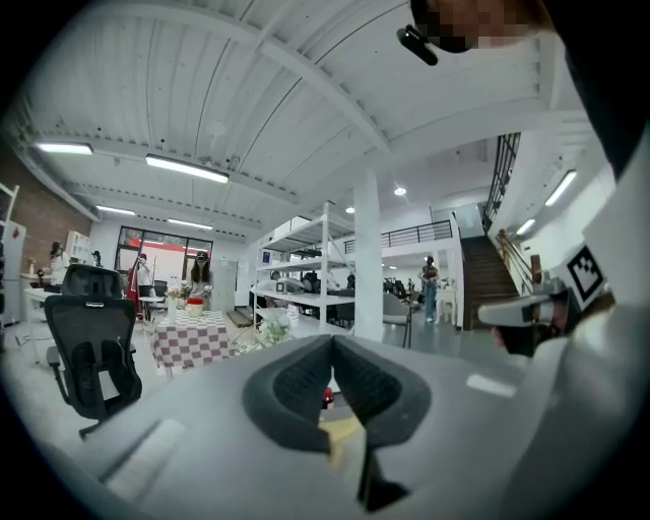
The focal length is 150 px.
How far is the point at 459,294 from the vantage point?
230.8cm

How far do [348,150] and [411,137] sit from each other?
31.90 inches

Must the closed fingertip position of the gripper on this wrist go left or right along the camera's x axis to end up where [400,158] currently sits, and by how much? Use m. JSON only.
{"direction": "right", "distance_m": 0.843}

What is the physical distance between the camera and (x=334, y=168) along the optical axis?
6.991ft

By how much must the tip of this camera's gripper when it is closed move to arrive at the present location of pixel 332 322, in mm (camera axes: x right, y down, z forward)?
(58, 1062, 2463)

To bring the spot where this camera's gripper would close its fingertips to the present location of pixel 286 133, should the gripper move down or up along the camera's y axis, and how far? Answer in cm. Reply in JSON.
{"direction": "up", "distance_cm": 155.7}

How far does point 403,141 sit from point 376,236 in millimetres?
1193

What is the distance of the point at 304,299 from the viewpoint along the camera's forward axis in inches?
61.47

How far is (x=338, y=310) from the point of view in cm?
203.4

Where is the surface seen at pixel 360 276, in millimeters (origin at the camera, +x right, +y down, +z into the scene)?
(340, 193, 1643)

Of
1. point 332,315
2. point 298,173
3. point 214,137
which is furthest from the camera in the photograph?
point 332,315

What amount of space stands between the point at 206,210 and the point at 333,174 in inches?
131.19

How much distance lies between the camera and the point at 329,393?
448mm

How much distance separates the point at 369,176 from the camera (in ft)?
5.828

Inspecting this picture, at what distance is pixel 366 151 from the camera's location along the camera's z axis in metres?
1.784

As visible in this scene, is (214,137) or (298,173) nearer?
(214,137)

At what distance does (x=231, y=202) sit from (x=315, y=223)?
8.688 ft

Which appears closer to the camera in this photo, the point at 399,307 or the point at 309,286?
the point at 399,307

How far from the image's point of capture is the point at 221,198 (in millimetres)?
2807

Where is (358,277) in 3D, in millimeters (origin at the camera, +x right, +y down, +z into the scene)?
(320, 205, 1655)

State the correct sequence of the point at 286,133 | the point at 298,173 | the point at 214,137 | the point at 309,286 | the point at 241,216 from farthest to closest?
the point at 241,216 → the point at 309,286 → the point at 298,173 → the point at 286,133 → the point at 214,137

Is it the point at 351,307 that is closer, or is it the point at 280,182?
the point at 351,307

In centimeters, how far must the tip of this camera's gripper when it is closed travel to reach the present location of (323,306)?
129.4

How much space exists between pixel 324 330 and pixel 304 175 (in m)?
2.276

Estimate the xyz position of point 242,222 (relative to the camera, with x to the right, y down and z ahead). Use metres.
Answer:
(-2.412, -1.012, 3.879)

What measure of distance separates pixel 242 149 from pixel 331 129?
3.995ft

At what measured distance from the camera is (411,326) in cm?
284.3
